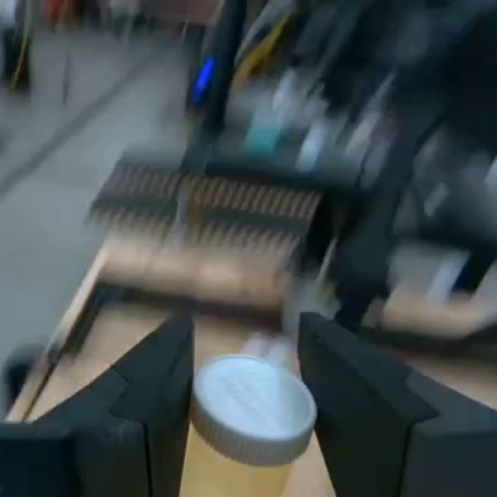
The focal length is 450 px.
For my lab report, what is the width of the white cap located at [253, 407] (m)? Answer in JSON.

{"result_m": 0.024}

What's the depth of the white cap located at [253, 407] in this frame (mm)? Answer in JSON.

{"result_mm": 88}

